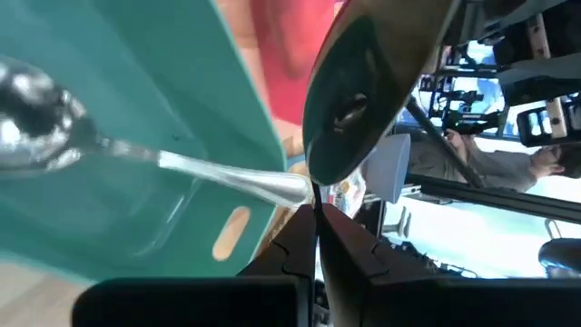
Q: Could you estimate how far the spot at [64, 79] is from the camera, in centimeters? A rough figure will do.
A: 12
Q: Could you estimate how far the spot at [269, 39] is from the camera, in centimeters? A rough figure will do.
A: 23
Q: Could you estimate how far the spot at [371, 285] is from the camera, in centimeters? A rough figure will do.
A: 6
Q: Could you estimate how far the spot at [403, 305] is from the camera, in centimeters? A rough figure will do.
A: 4
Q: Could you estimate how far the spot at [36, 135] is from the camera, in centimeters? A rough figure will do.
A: 10
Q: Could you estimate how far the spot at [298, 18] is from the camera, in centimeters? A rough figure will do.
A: 20
